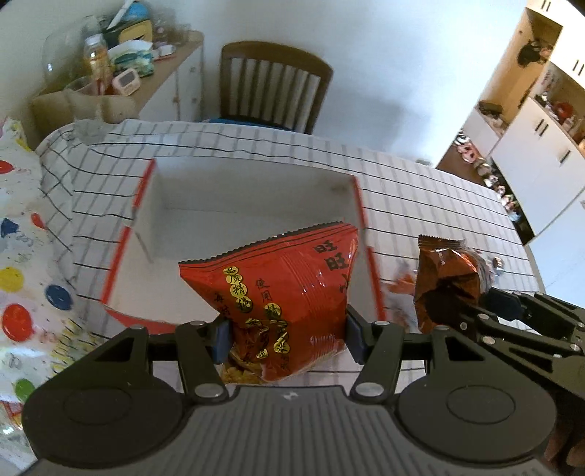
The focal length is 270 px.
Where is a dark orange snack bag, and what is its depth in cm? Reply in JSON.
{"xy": [281, 288], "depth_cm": 11.0}
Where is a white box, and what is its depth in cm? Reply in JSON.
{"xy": [196, 207], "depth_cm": 38.1}
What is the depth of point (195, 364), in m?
0.070
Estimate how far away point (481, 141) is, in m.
2.092
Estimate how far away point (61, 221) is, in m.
0.329
